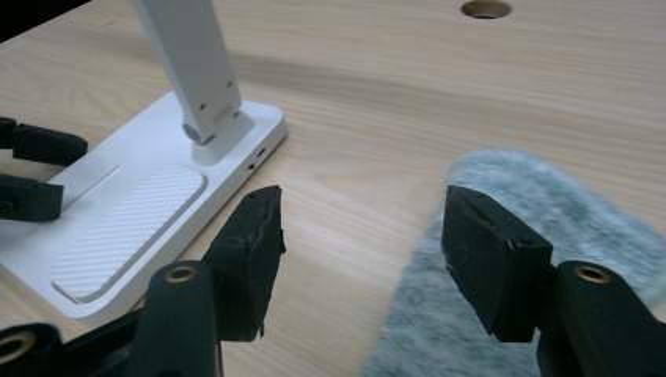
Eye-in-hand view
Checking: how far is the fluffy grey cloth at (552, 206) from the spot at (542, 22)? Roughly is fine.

Around 9 inches.

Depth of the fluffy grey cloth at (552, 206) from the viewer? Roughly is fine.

Around 7 inches.

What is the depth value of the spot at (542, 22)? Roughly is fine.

Around 13 inches.

